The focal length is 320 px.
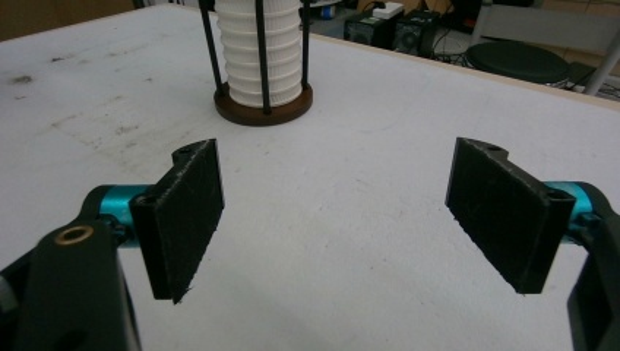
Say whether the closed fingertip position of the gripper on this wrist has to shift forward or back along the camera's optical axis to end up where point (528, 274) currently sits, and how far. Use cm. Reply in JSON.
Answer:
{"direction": "back", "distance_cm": 3.6}

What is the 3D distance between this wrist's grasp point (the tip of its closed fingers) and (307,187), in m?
0.14

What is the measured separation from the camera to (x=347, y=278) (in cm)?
19.0

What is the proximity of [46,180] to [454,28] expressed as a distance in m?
2.97

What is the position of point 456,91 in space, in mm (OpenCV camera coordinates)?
(174, -99, 376)

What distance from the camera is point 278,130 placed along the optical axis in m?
0.31

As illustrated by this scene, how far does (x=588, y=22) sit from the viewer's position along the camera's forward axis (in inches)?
56.84

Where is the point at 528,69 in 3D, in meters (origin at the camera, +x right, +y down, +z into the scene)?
(0.661, -0.319, 0.955)

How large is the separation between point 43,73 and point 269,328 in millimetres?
457

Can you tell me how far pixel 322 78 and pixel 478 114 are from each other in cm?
18.5

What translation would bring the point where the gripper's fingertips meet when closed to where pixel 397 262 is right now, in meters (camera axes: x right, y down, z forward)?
(0.046, 0.049, 0.087)

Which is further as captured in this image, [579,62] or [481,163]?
[579,62]

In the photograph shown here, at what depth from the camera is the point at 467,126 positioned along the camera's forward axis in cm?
31.8

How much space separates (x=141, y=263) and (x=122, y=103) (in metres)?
0.23

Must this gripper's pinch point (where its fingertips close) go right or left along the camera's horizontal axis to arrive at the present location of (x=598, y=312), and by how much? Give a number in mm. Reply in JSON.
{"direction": "right", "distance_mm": 49}

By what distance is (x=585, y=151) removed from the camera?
0.29 meters

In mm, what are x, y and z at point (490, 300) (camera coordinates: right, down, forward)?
(103, 72, 181)

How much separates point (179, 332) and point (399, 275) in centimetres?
12.8

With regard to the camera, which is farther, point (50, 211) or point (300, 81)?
point (300, 81)

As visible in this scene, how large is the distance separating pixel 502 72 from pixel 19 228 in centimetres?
113.4

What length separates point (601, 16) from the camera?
4.648ft

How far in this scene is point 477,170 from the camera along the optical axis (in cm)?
9.6

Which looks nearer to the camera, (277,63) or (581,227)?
(581,227)

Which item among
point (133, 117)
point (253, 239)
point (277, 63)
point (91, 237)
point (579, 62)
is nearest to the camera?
point (91, 237)

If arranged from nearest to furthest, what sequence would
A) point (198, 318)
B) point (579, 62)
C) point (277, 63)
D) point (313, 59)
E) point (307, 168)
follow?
point (198, 318)
point (307, 168)
point (277, 63)
point (313, 59)
point (579, 62)

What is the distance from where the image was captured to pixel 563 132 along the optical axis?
31.1 cm

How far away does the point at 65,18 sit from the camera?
1596 millimetres
